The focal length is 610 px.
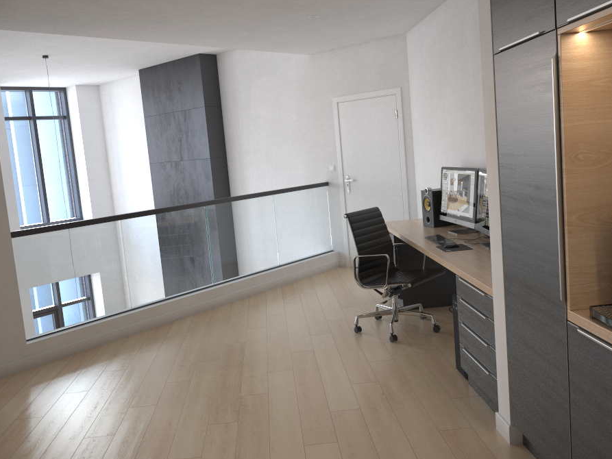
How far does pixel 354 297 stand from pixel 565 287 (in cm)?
391

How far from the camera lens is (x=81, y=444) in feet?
11.3

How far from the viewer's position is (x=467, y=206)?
4.80 meters

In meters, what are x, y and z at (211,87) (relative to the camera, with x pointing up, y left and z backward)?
(2.04, 1.36, -8.67)

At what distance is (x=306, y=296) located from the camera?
6.40m

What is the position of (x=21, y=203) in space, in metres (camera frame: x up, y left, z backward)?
(0.44, 4.88, -10.33)

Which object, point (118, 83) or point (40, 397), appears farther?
point (118, 83)

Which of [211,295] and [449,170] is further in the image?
[211,295]

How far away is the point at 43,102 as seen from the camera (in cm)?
1058

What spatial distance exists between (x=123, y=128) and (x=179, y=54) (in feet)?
8.68

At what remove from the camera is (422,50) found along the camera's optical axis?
6.12 metres

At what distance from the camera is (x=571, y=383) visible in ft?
7.78

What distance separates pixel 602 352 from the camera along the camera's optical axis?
213 centimetres

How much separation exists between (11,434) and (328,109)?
5200 millimetres

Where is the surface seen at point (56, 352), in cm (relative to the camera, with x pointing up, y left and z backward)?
(-101, 206, -498)

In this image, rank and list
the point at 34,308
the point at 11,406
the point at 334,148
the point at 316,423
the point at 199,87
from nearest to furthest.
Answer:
1. the point at 316,423
2. the point at 11,406
3. the point at 34,308
4. the point at 334,148
5. the point at 199,87

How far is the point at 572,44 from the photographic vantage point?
7.23 ft

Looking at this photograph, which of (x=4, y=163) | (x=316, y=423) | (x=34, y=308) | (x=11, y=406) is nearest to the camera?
(x=316, y=423)

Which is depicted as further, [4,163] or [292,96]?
[4,163]

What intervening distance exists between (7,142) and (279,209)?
5.32 meters

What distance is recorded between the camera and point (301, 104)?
25.7 feet

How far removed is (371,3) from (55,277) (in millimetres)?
3514

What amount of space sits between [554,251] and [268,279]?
15.4 feet
